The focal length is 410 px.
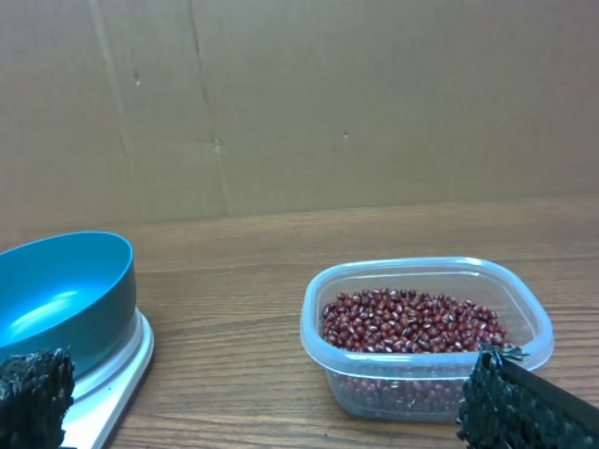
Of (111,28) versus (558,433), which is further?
(111,28)

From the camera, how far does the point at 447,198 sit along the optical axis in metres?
0.617

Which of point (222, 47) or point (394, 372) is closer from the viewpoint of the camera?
point (394, 372)

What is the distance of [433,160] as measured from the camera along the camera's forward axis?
0.595 metres

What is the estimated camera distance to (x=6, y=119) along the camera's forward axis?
60.5 cm

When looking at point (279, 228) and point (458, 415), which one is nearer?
point (458, 415)

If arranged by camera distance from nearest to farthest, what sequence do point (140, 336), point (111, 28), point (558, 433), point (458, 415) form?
1. point (558, 433)
2. point (458, 415)
3. point (140, 336)
4. point (111, 28)

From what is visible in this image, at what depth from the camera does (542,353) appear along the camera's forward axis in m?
0.245

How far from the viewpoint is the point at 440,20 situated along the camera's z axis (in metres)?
0.522

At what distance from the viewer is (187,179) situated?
0.630 metres

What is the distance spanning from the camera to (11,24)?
0.548 m

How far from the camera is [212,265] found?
518 millimetres

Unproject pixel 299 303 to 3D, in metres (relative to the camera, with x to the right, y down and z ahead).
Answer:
(-0.001, 0.082, 0.427)

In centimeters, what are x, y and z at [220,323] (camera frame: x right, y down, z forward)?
(-8.0, 10.0, 40.9)

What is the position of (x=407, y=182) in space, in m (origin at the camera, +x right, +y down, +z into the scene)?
(0.158, -0.062, 0.611)

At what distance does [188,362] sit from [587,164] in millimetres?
581

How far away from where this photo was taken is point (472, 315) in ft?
1.050

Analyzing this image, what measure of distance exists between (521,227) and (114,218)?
0.603 m

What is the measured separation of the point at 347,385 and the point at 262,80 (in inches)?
16.91

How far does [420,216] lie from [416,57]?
0.696ft

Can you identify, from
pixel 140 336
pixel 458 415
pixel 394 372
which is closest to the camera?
pixel 394 372

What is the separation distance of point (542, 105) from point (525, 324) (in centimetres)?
39.3

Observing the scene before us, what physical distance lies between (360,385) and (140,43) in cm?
52.3
